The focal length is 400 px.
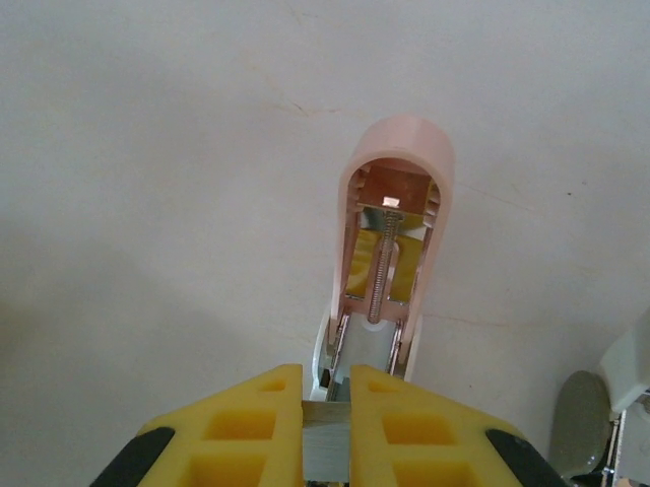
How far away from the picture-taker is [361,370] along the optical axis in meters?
0.09

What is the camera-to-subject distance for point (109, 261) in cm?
15.3

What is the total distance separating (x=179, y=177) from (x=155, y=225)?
2.2cm

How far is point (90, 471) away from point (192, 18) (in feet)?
0.62

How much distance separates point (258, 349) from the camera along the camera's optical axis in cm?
13.5

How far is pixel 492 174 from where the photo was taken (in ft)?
0.47

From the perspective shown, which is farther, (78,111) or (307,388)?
(78,111)

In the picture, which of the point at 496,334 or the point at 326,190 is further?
the point at 326,190

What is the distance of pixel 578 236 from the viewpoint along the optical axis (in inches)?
5.22

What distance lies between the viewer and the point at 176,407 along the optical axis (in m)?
0.13

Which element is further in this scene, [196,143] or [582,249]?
[196,143]

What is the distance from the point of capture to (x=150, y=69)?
180 mm

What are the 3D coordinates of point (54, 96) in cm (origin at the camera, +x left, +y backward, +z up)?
(12.5, -18.3, 6.8)

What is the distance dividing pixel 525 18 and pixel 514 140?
0.06m

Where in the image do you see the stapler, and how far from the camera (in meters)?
[391, 203], 0.092 meters

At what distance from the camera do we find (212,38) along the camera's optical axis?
18.1cm

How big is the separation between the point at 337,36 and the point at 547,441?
6.66 inches

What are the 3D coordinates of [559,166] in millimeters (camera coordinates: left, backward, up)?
(-84, -141, 27)
